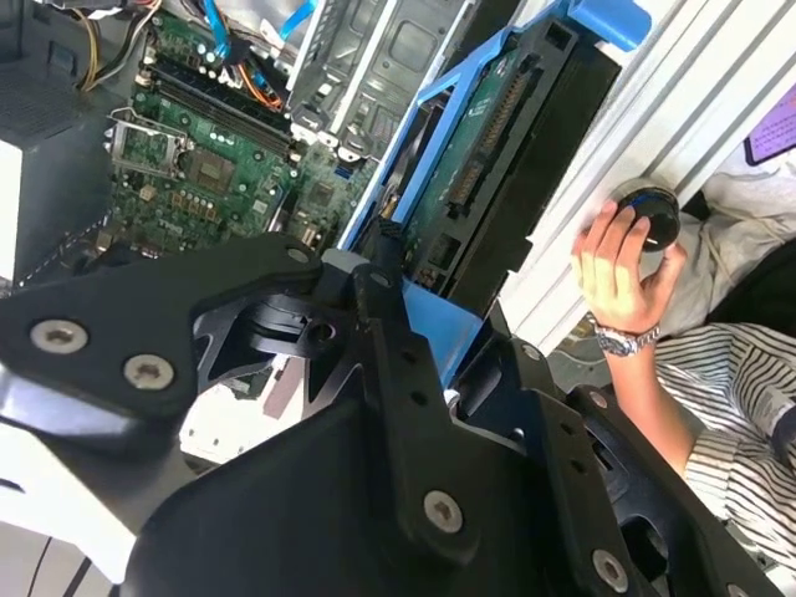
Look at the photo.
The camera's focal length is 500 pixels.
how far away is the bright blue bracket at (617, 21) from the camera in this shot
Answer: 11.4 cm
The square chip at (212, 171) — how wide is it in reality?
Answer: 4.1 cm
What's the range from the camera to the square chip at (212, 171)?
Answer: 49.7 cm
